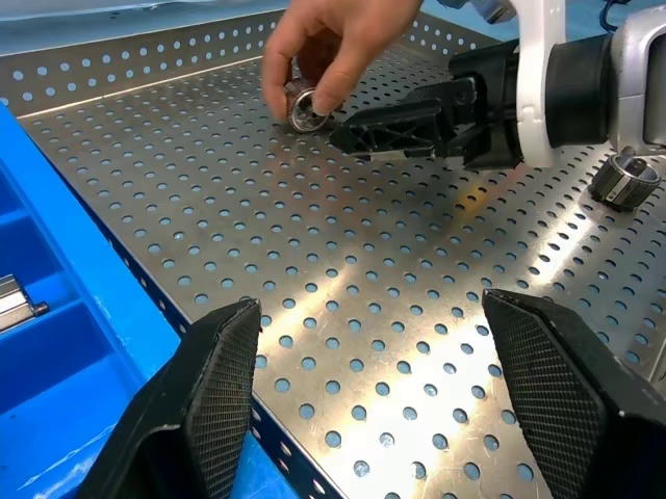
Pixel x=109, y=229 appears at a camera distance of 224 mm.
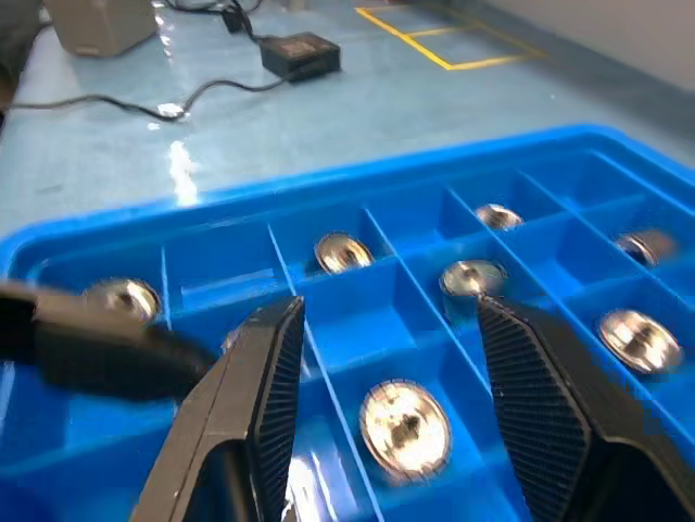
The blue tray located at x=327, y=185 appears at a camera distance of 229 mm.
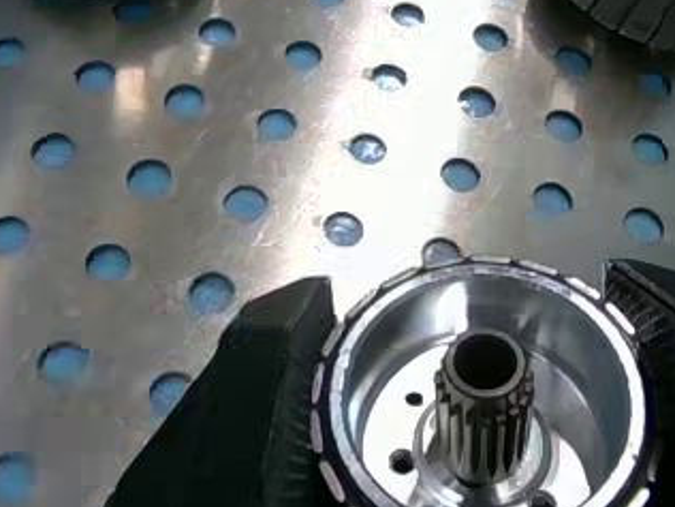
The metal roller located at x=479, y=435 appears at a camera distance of 87 mm.
